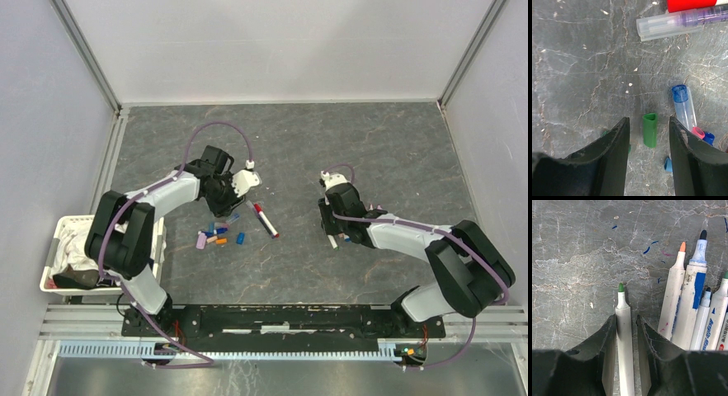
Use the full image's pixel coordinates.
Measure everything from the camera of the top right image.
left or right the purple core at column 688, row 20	Right
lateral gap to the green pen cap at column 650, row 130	Right 1 mm
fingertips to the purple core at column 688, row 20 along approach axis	29 mm
